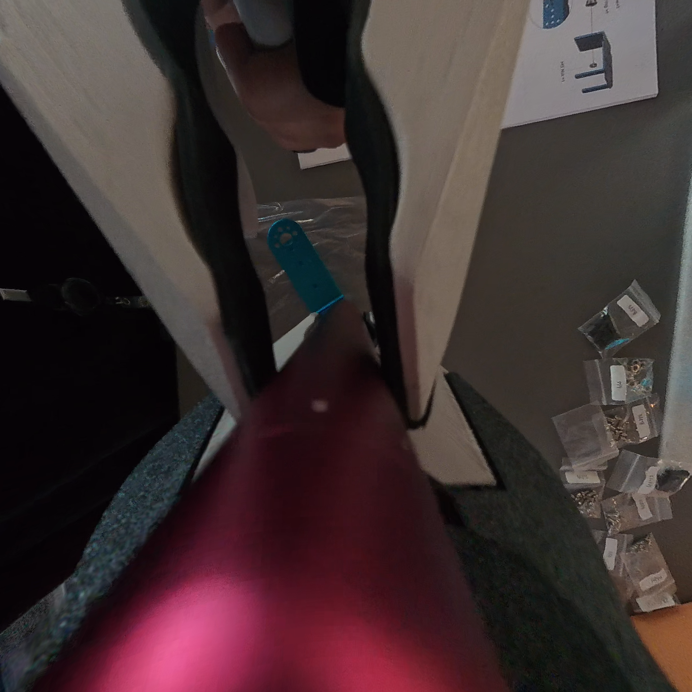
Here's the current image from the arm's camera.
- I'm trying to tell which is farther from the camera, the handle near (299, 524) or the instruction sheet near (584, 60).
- The instruction sheet lies farther out.
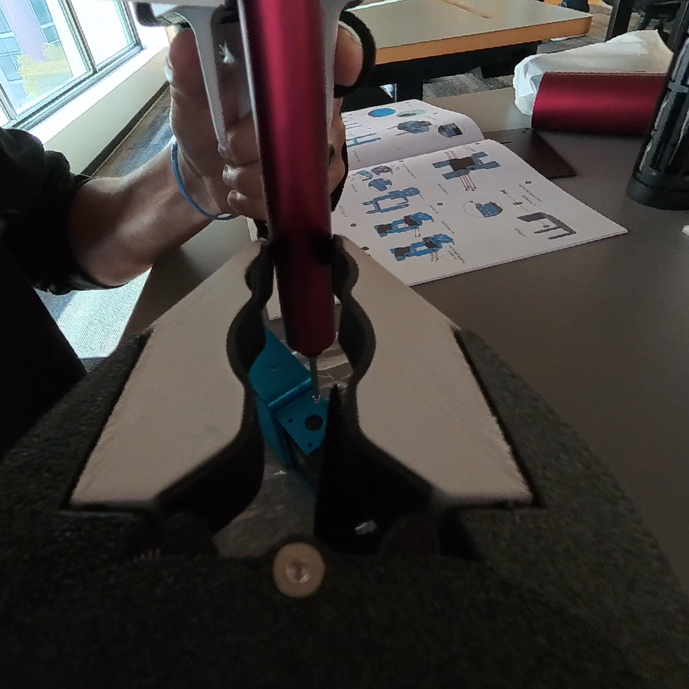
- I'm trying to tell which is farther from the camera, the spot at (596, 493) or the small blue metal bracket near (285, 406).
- The small blue metal bracket near (285, 406) lies farther out.
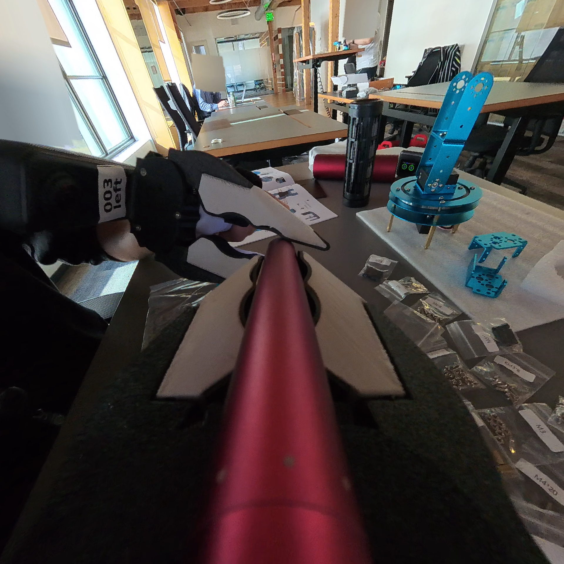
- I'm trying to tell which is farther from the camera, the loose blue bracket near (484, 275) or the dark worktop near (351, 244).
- The dark worktop lies farther out.
